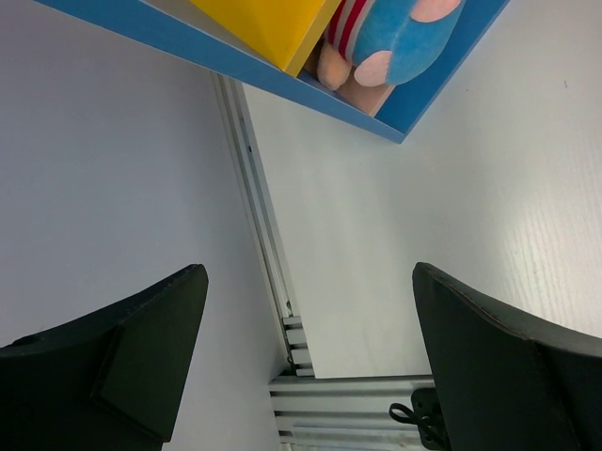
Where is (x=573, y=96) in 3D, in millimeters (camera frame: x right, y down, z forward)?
(252, -122, 342)

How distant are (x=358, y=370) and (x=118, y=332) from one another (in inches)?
17.15

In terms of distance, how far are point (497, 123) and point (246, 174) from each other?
0.34 meters

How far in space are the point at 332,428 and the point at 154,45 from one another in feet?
1.68

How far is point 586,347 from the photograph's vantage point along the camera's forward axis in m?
0.07

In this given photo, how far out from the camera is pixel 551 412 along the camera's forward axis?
0.06m

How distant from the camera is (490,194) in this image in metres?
0.38

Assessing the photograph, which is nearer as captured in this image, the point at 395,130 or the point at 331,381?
the point at 395,130

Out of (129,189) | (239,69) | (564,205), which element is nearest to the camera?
(239,69)

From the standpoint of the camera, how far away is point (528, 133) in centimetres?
36.2

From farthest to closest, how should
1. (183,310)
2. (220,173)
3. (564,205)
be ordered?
1. (220,173)
2. (564,205)
3. (183,310)

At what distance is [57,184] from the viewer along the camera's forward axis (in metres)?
0.35

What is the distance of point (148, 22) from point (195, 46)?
20 millimetres

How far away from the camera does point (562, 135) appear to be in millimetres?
349

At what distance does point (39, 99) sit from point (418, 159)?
395mm

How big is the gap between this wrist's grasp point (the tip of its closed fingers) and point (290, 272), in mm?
364

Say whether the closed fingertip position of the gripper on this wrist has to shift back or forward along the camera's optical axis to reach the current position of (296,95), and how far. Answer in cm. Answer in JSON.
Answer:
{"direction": "forward", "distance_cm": 4.9}

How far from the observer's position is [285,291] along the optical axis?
0.54 m

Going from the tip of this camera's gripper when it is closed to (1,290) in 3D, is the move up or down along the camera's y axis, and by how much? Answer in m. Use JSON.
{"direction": "down", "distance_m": 0.034}

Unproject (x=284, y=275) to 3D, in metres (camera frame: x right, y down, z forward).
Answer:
(-0.030, 0.071, 0.525)

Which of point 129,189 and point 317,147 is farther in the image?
point 317,147

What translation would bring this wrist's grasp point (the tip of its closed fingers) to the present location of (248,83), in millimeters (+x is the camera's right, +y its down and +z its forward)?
(-26, -83, 15)

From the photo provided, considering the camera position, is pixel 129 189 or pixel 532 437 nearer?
pixel 532 437

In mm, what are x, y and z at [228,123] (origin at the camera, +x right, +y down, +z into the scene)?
(-120, -159, 568)

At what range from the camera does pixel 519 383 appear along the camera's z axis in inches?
2.82

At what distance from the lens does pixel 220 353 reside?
1.580 feet

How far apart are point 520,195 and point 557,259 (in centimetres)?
7.2
